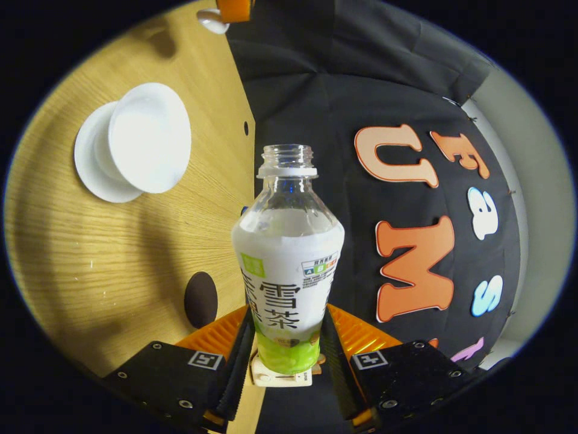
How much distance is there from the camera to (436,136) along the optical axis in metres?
0.555

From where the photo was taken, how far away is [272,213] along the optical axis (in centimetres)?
8.0

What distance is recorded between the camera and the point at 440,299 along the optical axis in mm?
410

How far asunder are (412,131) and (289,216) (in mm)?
775

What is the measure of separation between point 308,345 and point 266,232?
0.306 feet

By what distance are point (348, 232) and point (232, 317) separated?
17.52 inches

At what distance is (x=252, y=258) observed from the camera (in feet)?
0.249

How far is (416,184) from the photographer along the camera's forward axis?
1.672ft

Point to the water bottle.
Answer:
[288, 254]

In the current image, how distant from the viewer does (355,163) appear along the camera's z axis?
0.551 metres

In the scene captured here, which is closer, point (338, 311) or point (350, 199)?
point (338, 311)

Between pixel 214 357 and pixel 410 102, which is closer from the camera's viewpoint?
pixel 214 357

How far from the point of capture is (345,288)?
0.469m

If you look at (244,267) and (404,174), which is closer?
(244,267)

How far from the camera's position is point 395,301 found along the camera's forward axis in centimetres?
43.2

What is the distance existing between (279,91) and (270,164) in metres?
0.756

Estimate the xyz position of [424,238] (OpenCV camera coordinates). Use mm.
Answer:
(400, 68, 464)

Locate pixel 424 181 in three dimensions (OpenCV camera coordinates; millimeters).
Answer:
(447, -135, 510)
